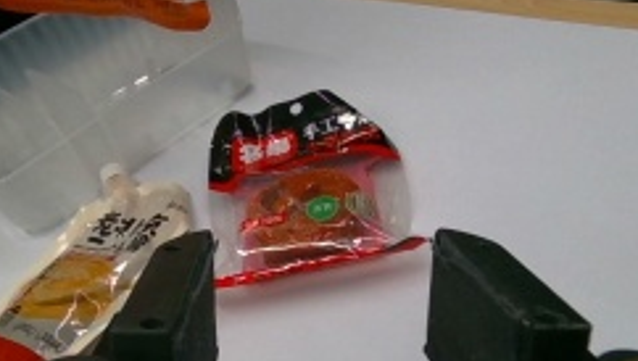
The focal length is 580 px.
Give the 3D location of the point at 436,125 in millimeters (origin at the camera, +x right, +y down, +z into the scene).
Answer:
(71, -33, 363)

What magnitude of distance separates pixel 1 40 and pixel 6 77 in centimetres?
2.8

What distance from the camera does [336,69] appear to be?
45.6 centimetres

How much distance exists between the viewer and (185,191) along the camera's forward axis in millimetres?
366

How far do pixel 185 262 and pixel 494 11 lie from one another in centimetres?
45.7

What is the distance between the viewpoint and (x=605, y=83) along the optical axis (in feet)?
1.172

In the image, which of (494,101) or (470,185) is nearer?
(470,185)

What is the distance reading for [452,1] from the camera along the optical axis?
0.531m

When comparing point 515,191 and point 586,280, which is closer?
point 586,280

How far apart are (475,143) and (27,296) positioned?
26.7 cm

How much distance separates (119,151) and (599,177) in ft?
0.971

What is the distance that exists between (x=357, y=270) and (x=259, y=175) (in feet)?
0.298

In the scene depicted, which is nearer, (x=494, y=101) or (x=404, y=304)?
(x=404, y=304)

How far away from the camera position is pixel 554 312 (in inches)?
2.88

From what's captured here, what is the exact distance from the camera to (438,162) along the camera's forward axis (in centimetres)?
33.4

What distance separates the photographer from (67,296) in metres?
0.287

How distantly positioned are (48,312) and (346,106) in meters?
0.210

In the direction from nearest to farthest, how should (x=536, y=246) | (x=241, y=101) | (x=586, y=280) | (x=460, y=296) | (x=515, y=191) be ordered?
(x=460, y=296)
(x=586, y=280)
(x=536, y=246)
(x=515, y=191)
(x=241, y=101)

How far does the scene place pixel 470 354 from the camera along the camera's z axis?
0.279ft

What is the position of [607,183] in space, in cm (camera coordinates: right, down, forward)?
(13.9, 0.2, 28.9)

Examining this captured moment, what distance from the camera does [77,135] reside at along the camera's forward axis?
369 millimetres

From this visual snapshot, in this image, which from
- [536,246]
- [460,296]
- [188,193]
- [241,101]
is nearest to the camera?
[460,296]

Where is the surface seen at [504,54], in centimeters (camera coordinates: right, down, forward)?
(12.6, -8.5, 41.2)
